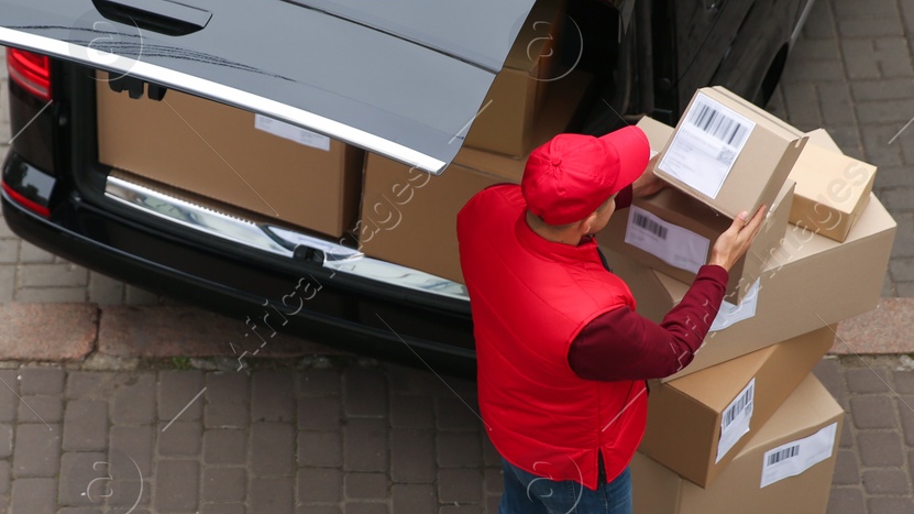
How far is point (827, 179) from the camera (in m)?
4.062
